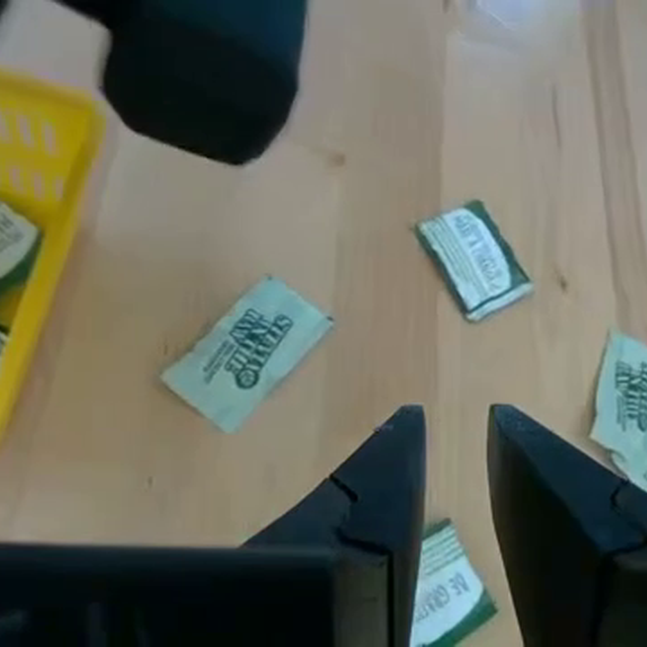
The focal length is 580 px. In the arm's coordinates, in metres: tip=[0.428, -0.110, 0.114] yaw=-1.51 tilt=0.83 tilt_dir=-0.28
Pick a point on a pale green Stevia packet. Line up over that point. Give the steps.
Pale green Stevia packet: pixel (489, 284)
Going straight down, the gripper lands at: (306, 506)
Error right in the image ≈ 0.077 m
Error up in the image ≈ 0.098 m
Image right, in the arm's axes = (cos(yaw), sin(yaw)) = (cos(-1.51), sin(-1.51)) = (0.061, -0.998)
Image up, in the arm's axes = (-sin(yaw), cos(yaw)) = (0.998, 0.061)
Move = error right × image right + error up × image up = 0.077 × (0.061, -0.998) + 0.098 × (0.998, 0.061) = (0.103, -0.071) m
New position = tip + move = (0.428, -0.110) + (0.103, -0.071) = (0.531, -0.181) m
Distance to move = √(0.103² + (-0.071)²) = 0.125 m
Already lined up (within 0.02 m)? 0.125 ≥ 0.02, so no
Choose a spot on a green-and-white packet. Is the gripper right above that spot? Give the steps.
Green-and-white packet: pixel (274, 326)
Going straight down, the gripper lands at: (306, 506)
Error right in the image ≈ -0.017 m
Error up in the image ≈ 0.066 m
Image right, in the arm's axes = (cos(yaw), sin(yaw)) = (cos(-1.51), sin(-1.51)) = (0.061, -0.998)
Image up, in the arm's axes = (-sin(yaw), cos(yaw)) = (0.998, 0.061)
Move = error right × image right + error up × image up = -0.017 × (0.061, -0.998) + 0.066 × (0.998, 0.061) = (0.065, 0.021) m
New position = tip + move = (0.428, -0.110) + (0.065, 0.021) = (0.493, -0.089) m
Distance to move = √(0.065² + 0.021²) = 0.068 m
Lined up (within 0.02 m)? 0.068 ≥ 0.02, so no
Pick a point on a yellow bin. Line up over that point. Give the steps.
Yellow bin: pixel (2, 132)
Going straight down, the gripper lands at: (306, 506)
Error right in the image ≈ -0.114 m
Error up in the image ≈ 0.107 m
Image right, in the arm's axes = (cos(yaw), sin(yaw)) = (cos(-1.51), sin(-1.51)) = (0.061, -0.998)
Image up, in the arm's axes = (-sin(yaw), cos(yaw)) = (0.998, 0.061)
Move = error right × image right + error up × image up = -0.114 × (0.061, -0.998) + 0.107 × (0.998, 0.061) = (0.100, 0.120) m
New position = tip + move = (0.428, -0.110) + (0.100, 0.120) = (0.528, 0.010) m
Distance to move = √(0.100² + 0.120²) = 0.156 m
Already lined up (within 0.02 m)? 0.156 ≥ 0.02, so no
